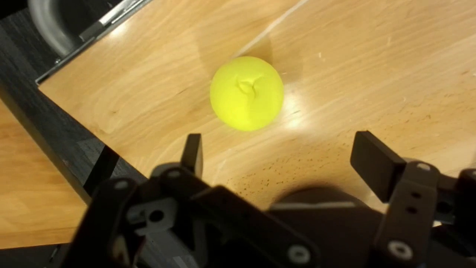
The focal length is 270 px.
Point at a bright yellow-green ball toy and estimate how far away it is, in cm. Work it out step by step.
Location: (247, 88)
Opposite edges: (246, 56), (246, 130)
Size in pixels = 130 - 56 = 74 px
True size ≈ 5.7 cm
Depth = focal length × true size / size in pixels = 270 × 5.7 / 74 = 20.8 cm
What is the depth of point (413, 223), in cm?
7.9
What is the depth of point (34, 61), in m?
1.163
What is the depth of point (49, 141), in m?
1.440
